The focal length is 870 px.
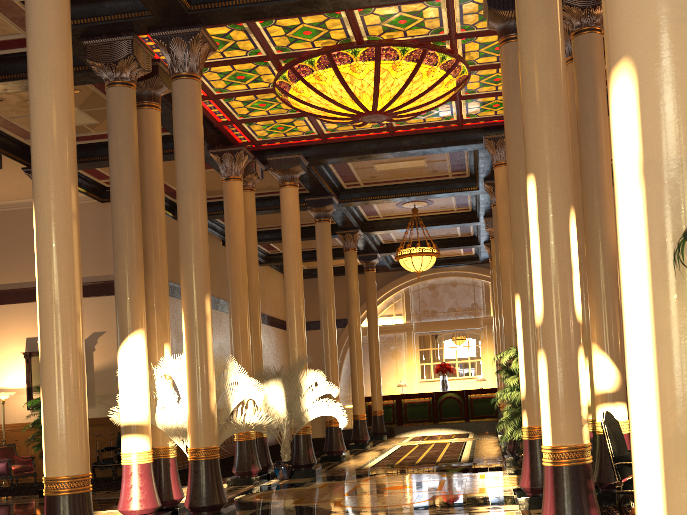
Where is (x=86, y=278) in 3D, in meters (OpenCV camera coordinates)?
(-5.67, 0.50, 19.66)

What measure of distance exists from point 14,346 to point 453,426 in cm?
1368

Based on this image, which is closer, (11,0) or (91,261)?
(11,0)

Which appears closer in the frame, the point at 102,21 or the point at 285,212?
the point at 102,21

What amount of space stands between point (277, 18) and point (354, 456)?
1164 centimetres

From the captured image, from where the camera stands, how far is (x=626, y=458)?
7.74 meters

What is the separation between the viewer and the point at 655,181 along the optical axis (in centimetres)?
241

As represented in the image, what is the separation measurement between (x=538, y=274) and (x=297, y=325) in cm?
975

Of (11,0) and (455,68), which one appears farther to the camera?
(455,68)

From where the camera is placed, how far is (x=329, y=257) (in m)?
19.6

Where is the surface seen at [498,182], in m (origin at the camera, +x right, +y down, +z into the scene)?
(2.77, -1.33, 15.73)

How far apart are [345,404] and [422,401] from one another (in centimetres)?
421

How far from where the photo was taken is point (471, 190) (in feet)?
65.7

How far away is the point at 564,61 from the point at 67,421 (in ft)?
15.5

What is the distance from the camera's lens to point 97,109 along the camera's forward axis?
14269 mm

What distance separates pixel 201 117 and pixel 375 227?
13.5 meters

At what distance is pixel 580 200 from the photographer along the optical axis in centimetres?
1070

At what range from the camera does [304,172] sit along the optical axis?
16614 mm

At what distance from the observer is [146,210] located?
37.9ft

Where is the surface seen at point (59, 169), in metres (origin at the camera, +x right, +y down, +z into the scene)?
(-2.27, -0.68, 7.20)

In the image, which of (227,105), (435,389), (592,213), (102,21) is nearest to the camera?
(592,213)

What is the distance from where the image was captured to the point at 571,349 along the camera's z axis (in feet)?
20.7

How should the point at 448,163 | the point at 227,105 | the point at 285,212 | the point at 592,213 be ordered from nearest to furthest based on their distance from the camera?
1. the point at 592,213
2. the point at 227,105
3. the point at 285,212
4. the point at 448,163
